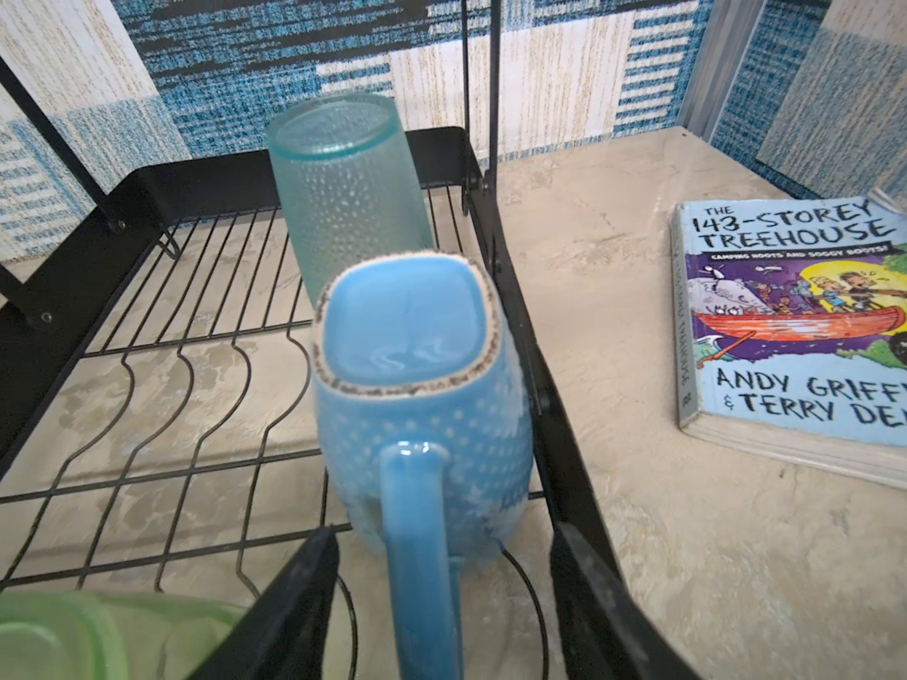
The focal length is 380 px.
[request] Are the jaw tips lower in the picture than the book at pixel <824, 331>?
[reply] Yes.
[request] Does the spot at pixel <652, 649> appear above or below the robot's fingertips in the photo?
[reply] Below.
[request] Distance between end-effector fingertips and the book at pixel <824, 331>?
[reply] Roughly 10.1 inches.
